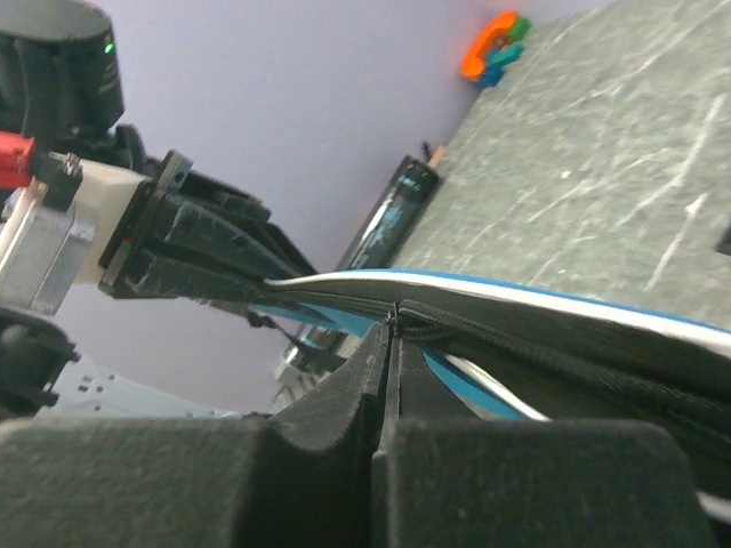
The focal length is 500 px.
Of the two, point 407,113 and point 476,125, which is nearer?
point 476,125

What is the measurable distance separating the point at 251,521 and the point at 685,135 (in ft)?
1.76

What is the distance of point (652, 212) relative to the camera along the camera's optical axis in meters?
0.43

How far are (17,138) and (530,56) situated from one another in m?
0.75

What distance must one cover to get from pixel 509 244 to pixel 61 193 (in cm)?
48.6

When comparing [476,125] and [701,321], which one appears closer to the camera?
[701,321]

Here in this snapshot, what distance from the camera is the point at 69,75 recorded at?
10.30 inches

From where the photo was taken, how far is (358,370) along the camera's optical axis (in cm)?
10.4

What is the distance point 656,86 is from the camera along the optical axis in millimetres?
506

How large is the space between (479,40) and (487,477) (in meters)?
0.96

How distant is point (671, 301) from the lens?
14.93 inches

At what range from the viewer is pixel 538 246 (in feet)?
1.78

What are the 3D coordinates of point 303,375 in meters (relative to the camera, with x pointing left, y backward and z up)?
(0.105, -0.872, -0.175)

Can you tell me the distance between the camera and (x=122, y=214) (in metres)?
0.26

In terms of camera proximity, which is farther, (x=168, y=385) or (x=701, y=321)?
(x=168, y=385)

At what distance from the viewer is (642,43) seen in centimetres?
55.8

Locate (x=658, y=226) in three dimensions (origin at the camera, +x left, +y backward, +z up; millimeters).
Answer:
(-264, -422, 43)

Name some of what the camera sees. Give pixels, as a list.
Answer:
- bag [603,331]
